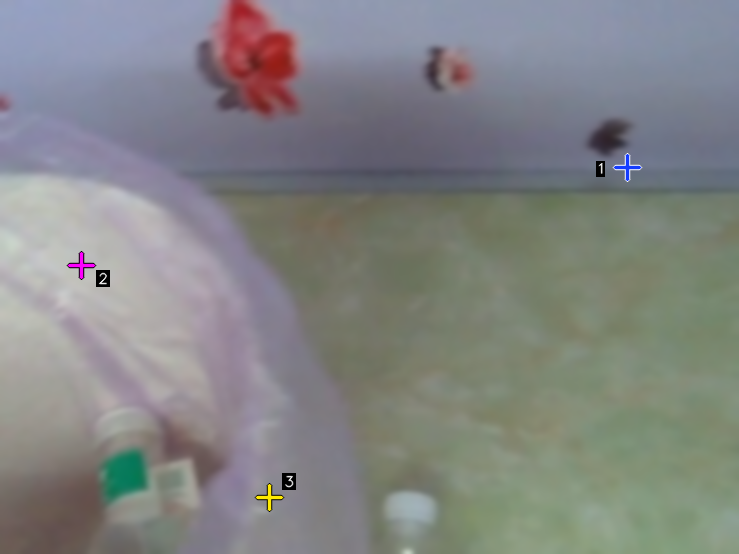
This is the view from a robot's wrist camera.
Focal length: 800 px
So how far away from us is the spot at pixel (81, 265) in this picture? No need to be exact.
0.36 m

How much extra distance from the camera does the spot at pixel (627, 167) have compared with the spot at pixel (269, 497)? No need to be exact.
0.47 m

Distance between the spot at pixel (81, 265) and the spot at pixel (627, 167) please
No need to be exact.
0.49 m

